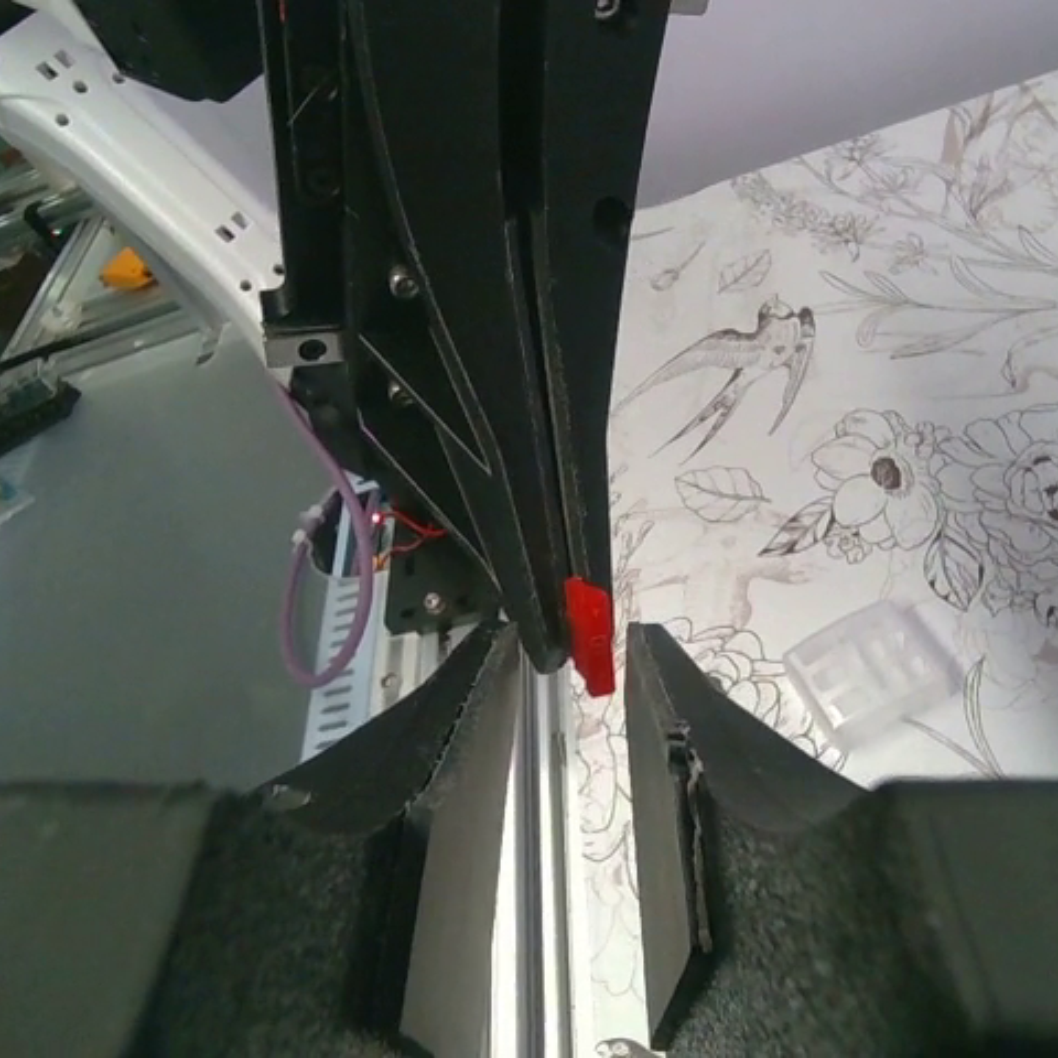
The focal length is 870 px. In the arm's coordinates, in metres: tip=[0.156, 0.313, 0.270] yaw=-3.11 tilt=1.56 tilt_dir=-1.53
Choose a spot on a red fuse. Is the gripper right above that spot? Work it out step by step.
Red fuse: pixel (589, 633)
Where the gripper would land: (567, 667)
Offset right in the picture ≈ 0.005 m
Offset up in the picture ≈ 0.005 m
Picture right, in the arm's axes = (cos(yaw), sin(yaw)) = (cos(-3.11), sin(-3.11)) = (-1.000, -0.032)
Picture up, in the arm's axes = (-sin(yaw), cos(yaw)) = (0.032, -1.000)
Move = offset right × picture right + offset up × picture up = 0.005 × (-1.000, -0.032) + 0.005 × (0.032, -1.000) = (-0.005, -0.005) m
New position = tip + move = (0.156, 0.313) + (-0.005, -0.005) = (0.151, 0.308) m
Length of the move = √((-0.005)² + (-0.005)²) = 0.007 m
Lined up (within 0.02 m)? 0.007 < 0.02, so yes
